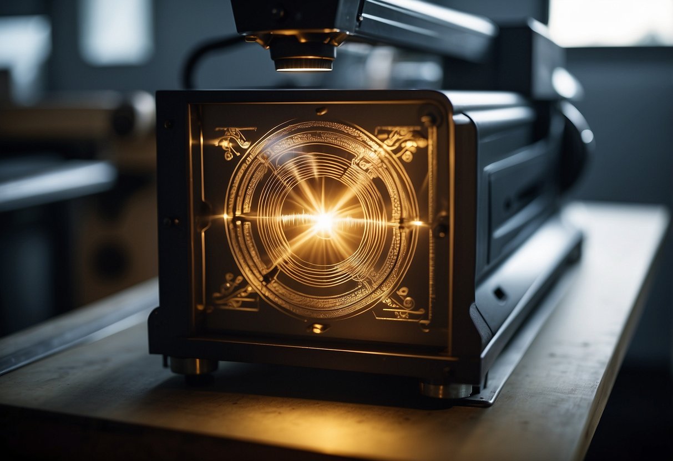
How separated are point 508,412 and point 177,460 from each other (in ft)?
0.91

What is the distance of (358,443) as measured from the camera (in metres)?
0.57

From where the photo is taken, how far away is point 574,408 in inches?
25.1

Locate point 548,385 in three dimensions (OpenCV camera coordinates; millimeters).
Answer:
(199, 145, 700)

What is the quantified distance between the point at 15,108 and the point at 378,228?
80.8 inches

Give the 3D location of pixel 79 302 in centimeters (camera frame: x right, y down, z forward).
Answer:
(-72, 20, 209)

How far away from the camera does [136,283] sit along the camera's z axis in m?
2.10

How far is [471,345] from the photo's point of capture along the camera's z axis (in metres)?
0.63

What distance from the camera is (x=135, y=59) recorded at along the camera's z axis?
349cm

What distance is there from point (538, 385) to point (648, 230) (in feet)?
3.28

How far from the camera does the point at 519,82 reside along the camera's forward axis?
43.9 inches

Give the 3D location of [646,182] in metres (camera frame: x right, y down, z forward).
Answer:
(1.02, -0.16, 2.46)

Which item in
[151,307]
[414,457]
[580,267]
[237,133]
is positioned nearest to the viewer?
[414,457]

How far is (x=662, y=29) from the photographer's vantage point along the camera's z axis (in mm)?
2387

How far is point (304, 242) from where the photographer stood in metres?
0.67

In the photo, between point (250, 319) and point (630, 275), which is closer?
point (250, 319)

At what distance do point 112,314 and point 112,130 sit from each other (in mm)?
1273

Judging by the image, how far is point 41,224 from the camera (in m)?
2.17

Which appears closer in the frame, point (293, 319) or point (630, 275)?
point (293, 319)

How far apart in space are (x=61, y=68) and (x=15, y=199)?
2.22m

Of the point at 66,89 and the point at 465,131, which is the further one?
the point at 66,89

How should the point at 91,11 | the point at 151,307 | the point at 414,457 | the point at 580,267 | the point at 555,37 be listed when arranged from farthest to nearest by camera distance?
1. the point at 91,11
2. the point at 555,37
3. the point at 580,267
4. the point at 151,307
5. the point at 414,457

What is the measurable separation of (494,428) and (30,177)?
150cm
